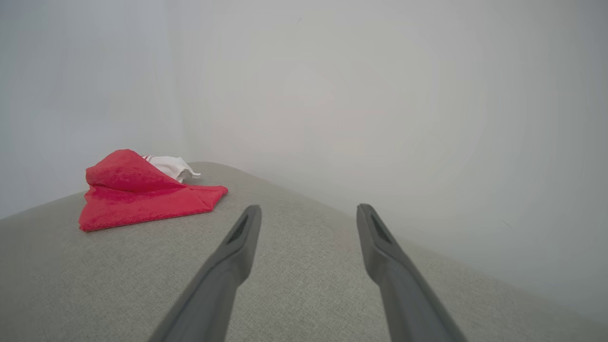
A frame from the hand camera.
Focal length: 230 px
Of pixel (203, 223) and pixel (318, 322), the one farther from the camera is pixel (203, 223).
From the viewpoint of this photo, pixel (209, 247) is 12 inches away.
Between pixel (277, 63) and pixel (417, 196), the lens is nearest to pixel (417, 196).
